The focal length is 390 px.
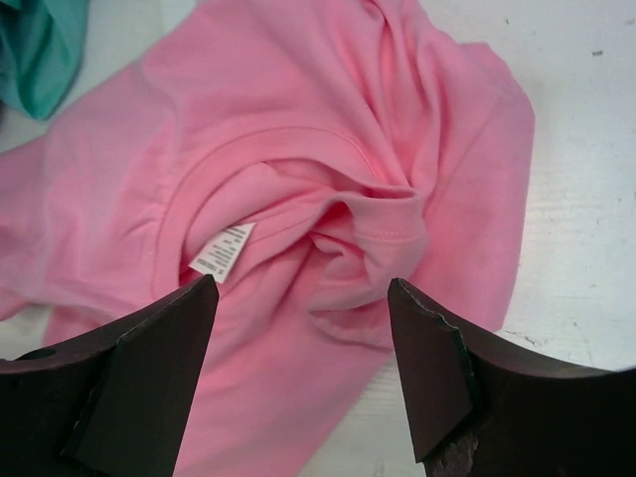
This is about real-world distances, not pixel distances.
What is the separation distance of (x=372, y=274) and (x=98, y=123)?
0.209 metres

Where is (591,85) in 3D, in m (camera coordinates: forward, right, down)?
(0.212, 0.150, -0.087)

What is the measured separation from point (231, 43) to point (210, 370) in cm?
19.5

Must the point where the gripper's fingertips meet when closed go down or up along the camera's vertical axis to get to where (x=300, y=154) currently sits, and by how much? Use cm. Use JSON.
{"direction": "up", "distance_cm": 6.8}

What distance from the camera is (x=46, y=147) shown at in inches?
11.07

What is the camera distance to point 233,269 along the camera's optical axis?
23.4 centimetres

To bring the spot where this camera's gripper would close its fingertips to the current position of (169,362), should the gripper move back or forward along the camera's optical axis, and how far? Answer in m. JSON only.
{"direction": "back", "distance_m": 0.047}

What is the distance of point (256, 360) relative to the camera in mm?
237

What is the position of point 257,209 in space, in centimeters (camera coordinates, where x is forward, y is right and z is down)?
(23.3, -3.6, -2.1)

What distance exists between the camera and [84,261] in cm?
24.4

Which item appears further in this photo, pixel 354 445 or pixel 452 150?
pixel 354 445

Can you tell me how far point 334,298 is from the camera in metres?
0.198

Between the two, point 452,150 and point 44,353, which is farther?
point 452,150

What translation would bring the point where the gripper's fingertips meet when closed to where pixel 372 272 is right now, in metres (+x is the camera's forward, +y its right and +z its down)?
(0.019, 0.029, -0.004)

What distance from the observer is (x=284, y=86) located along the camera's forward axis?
0.223 m

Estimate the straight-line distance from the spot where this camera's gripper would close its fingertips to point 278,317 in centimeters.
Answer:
9.3

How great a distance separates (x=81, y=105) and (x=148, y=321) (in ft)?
0.794

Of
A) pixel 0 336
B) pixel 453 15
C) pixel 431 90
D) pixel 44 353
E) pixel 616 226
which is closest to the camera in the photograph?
pixel 44 353

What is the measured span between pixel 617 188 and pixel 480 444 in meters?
0.201

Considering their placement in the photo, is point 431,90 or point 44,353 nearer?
point 44,353

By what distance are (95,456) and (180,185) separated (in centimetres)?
18.1

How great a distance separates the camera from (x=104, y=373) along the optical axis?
0.072 metres

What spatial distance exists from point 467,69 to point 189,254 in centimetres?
18.4

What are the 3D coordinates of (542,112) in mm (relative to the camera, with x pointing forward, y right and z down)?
(218, 126, -74)

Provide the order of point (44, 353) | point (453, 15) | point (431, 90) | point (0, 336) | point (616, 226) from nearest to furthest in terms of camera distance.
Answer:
point (44, 353) < point (431, 90) < point (616, 226) < point (453, 15) < point (0, 336)

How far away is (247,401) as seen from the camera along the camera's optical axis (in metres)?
0.230

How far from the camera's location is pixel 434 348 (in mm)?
94
